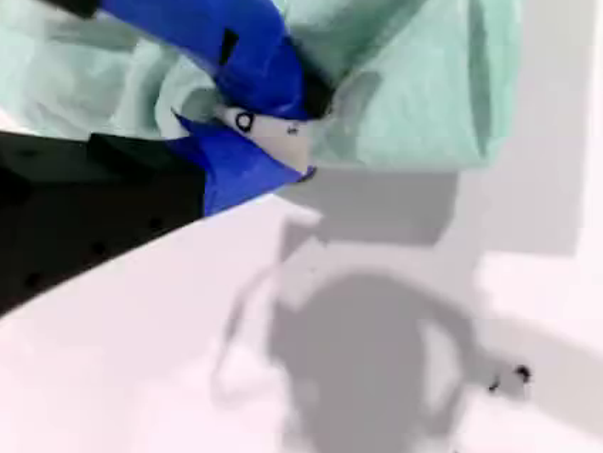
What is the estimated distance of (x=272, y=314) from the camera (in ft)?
0.524

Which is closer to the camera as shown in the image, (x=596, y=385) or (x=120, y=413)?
(x=596, y=385)

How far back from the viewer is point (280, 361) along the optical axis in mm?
160

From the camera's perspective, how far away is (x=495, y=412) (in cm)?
12.5

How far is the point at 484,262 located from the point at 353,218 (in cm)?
3.3

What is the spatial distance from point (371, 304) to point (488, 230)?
3.4 cm

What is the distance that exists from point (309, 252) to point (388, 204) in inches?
1.05

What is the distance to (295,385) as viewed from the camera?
0.158m

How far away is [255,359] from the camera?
0.543ft

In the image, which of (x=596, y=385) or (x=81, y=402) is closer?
(x=596, y=385)

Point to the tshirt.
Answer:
[431, 12]

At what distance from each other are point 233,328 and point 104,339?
59 millimetres

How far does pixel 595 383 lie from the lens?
0.367 feet

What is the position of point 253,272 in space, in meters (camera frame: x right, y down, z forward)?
(-0.012, 0.013, 0.163)

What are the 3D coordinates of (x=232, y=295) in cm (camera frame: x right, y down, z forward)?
(-1.8, 2.0, 16.8)

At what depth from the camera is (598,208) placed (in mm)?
105

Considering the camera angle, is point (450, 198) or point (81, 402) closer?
point (450, 198)

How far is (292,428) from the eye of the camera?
16.0 centimetres
